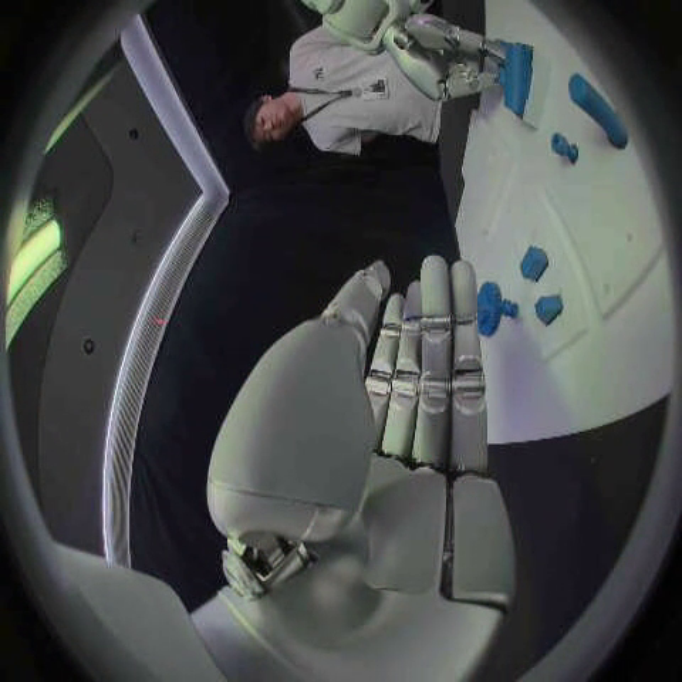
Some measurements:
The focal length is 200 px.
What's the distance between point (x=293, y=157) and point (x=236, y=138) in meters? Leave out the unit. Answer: 0.58
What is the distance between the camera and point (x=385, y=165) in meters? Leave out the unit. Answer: 1.03
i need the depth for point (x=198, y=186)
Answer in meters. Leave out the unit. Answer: 1.38
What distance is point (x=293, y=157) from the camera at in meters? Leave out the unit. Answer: 1.25
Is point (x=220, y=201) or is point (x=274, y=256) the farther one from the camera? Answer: point (x=220, y=201)
